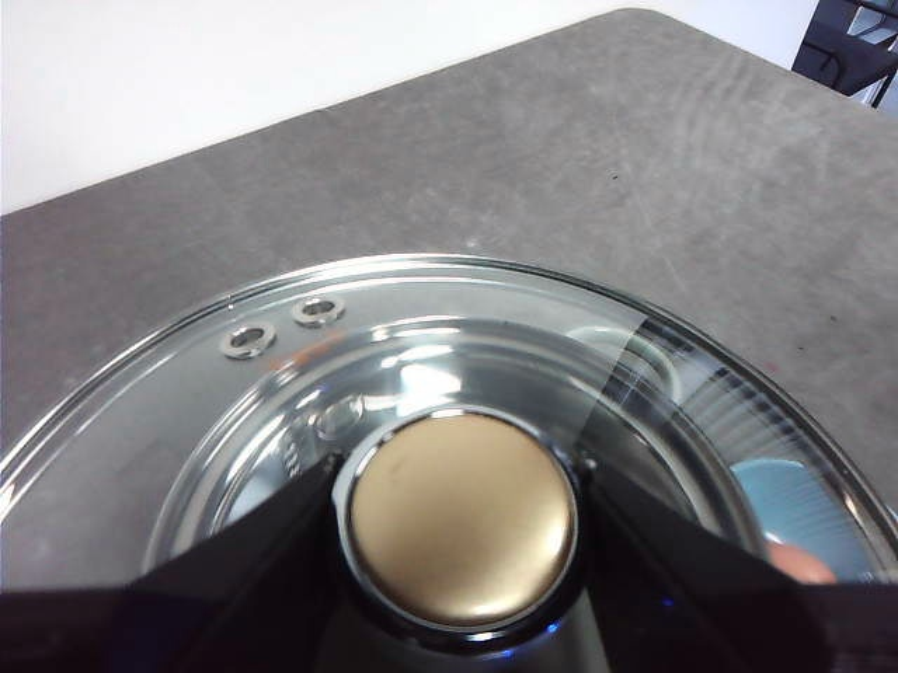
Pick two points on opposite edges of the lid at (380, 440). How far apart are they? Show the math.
Physical span ~ 20.0 cm
Edges: (20, 440), (831, 440)
Span in pixels = 831 - 20 = 811 px
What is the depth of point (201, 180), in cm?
63.4
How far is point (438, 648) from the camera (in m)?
0.091
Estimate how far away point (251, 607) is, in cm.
8.1
